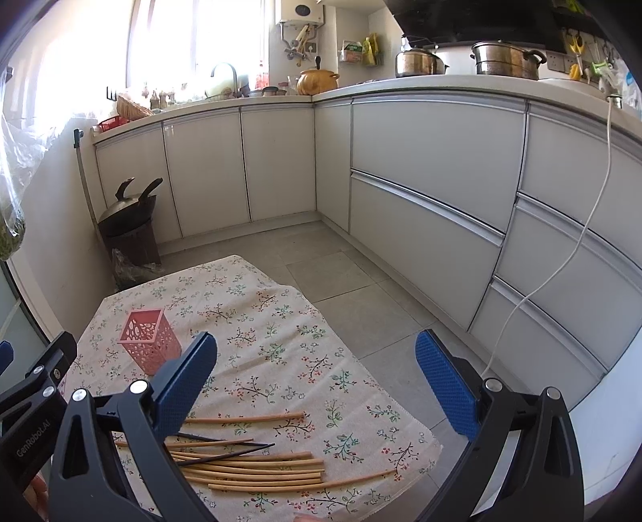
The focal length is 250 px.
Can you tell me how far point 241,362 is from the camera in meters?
0.374

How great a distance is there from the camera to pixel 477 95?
1.251 ft

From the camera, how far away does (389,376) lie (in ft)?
2.041

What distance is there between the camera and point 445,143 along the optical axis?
1.740 feet

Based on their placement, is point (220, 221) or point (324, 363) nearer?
point (324, 363)

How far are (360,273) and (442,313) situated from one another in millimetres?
404

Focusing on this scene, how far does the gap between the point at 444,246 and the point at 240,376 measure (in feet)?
2.040

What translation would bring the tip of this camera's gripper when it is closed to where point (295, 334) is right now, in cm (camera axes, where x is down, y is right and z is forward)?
(8.7, -4.0, 30.2)

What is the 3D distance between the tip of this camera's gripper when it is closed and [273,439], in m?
0.248

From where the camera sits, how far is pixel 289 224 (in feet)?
4.777

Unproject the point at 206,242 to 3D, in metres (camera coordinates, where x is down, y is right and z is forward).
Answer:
(-0.131, -0.619, 1.289)

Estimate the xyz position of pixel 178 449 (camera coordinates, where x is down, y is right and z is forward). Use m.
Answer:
(0.257, -0.193, 0.232)

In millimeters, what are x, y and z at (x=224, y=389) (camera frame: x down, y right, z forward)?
(192, -143, 330)

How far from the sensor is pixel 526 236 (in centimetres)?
39.3

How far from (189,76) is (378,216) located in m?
1.595

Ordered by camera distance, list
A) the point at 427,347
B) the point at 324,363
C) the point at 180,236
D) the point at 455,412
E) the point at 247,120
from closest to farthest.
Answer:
1. the point at 455,412
2. the point at 427,347
3. the point at 324,363
4. the point at 247,120
5. the point at 180,236

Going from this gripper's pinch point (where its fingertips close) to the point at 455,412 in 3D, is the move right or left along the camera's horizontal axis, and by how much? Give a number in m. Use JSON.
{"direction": "right", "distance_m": 0.050}

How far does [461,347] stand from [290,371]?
60.9 cm

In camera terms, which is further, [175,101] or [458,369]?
[175,101]

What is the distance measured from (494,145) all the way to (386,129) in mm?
413

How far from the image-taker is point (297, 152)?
1.238 m

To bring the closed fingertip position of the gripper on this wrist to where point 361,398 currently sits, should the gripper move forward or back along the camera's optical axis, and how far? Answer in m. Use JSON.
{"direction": "forward", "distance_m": 0.190}

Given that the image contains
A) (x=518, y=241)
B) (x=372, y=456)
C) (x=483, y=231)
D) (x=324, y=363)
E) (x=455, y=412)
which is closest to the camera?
(x=455, y=412)

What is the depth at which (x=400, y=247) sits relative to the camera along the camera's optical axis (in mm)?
852

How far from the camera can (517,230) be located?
0.414 m

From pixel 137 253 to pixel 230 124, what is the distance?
752 millimetres

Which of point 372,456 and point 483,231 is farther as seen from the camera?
point 483,231
